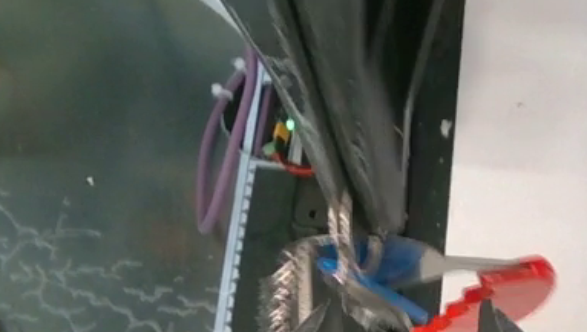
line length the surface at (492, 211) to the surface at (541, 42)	15.1 cm
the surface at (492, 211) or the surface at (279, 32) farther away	The surface at (492, 211)
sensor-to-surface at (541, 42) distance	52.8 cm
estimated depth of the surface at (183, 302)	50.5 cm
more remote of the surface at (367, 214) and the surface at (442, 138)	The surface at (442, 138)
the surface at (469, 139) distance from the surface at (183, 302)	25.2 cm
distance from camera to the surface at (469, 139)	51.3 cm
